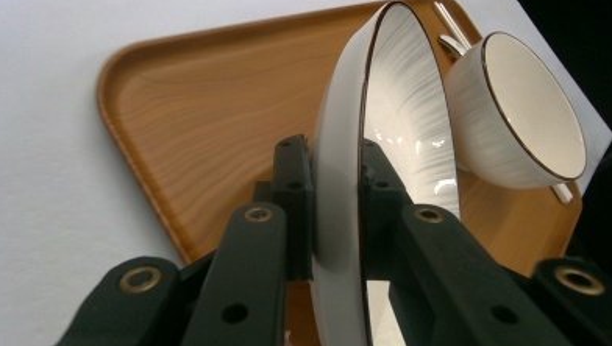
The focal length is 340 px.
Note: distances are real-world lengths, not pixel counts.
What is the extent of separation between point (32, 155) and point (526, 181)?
0.267 m

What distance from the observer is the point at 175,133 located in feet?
0.533

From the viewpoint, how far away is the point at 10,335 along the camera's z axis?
111mm

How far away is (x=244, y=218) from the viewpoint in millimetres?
76

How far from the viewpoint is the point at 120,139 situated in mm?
140

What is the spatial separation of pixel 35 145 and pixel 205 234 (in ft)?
0.251

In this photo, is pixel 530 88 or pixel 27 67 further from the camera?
pixel 530 88

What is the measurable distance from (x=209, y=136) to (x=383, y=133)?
0.090 metres

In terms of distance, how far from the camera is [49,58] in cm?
14.8

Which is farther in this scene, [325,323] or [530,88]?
[530,88]

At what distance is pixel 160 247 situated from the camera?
5.63 inches

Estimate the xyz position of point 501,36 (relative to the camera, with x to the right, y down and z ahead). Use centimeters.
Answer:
(14.2, -9.9, 24.5)

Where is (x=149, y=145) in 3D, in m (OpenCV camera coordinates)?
(-0.072, -0.013, 0.154)

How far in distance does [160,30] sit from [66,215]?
0.108 metres

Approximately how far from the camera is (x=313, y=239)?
0.296ft

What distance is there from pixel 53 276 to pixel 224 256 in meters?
0.100

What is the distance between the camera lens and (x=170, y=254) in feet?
0.472

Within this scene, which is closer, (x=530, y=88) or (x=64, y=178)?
(x=64, y=178)

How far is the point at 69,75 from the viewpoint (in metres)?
0.150

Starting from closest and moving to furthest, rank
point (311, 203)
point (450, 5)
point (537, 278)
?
1. point (537, 278)
2. point (311, 203)
3. point (450, 5)

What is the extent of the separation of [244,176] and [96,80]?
0.269ft

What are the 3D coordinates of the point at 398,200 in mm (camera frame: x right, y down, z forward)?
(23, 7, 85)

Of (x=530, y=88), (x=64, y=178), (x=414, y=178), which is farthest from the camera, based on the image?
(x=530, y=88)
